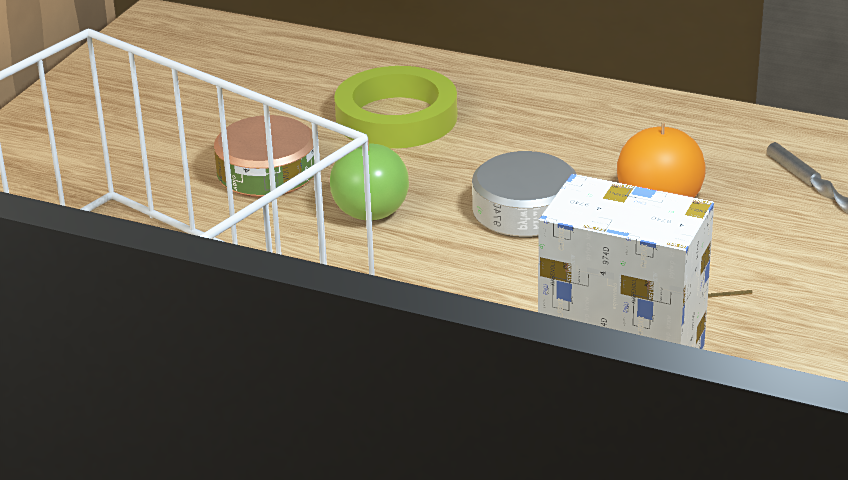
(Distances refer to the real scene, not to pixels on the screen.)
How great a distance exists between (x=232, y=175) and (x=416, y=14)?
2039mm

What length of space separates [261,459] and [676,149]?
0.652 meters

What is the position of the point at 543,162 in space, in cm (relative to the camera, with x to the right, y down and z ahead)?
(9.7, -6.3, 148.7)

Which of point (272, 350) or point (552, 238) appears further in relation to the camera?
point (552, 238)

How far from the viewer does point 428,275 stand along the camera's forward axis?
1418 millimetres

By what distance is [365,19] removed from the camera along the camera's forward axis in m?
3.502

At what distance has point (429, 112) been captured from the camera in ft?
5.201

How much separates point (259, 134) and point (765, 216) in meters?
0.422

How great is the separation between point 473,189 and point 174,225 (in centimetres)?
24.2

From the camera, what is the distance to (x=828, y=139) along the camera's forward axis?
1575 millimetres

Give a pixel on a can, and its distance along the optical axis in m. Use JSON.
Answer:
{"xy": [517, 191], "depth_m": 1.451}

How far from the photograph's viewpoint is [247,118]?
1.563 m

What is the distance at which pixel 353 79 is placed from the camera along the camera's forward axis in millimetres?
1640

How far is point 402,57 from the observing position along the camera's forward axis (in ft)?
5.661

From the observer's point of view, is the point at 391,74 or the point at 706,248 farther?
the point at 391,74

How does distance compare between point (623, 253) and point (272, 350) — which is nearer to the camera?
point (272, 350)

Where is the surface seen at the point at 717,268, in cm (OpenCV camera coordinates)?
(22.6, 2.2, 141.4)

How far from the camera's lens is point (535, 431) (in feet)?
2.636
